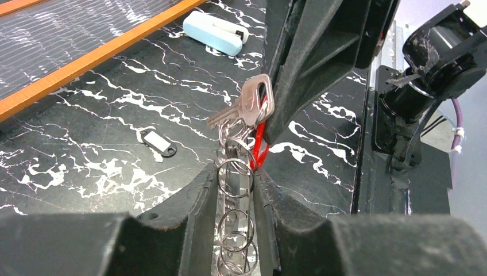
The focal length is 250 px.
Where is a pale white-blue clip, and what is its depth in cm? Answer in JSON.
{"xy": [215, 31], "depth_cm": 40.0}
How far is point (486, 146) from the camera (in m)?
0.392
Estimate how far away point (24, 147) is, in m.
0.274
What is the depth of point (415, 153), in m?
0.351
